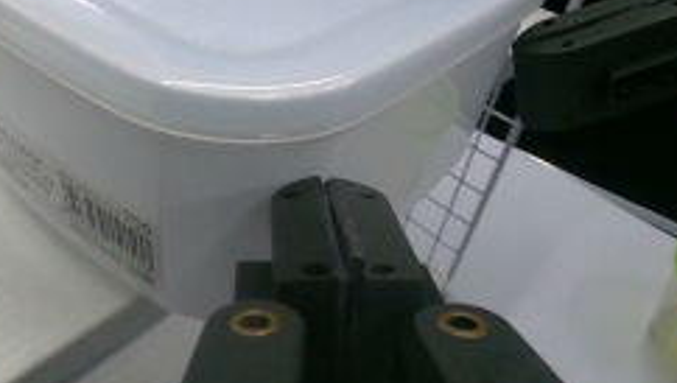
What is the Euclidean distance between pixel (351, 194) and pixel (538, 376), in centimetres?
Roughly 6.0cm in a straight line.
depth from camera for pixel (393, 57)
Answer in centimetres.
I'd estimate 12.9cm.
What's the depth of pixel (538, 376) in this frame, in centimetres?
That's 6.7cm.
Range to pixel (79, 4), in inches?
4.8in or so.
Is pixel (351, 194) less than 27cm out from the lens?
yes
